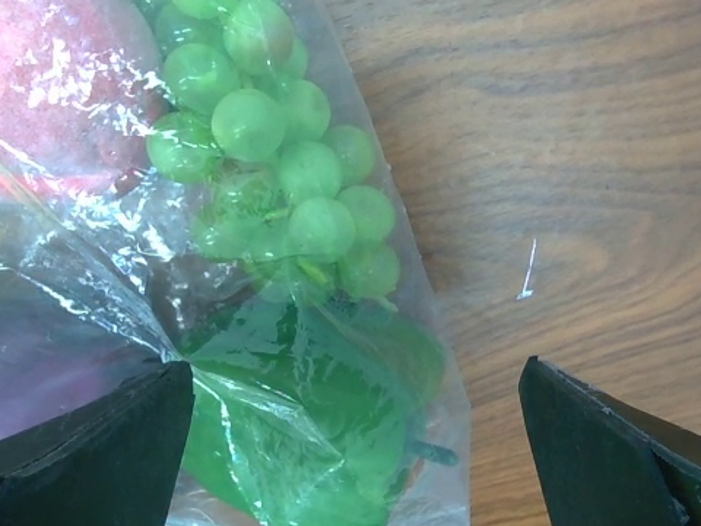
<question>Identify whichever of point column 212, row 214 and point column 514, row 105 lies farther from the camera.</question>
<answer>Point column 514, row 105</answer>
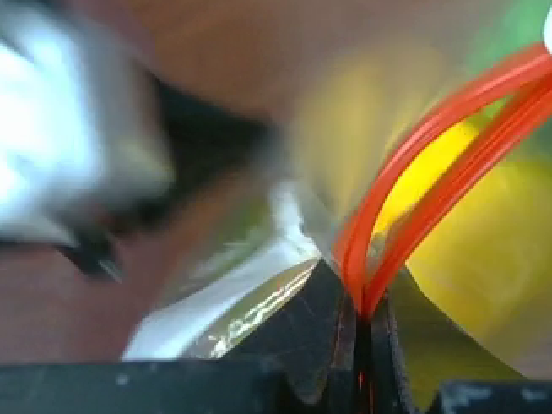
<question>Identify whichever of point column 44, row 103 and point column 115, row 173 lies farther from the camera.</question>
<answer>Point column 115, row 173</answer>
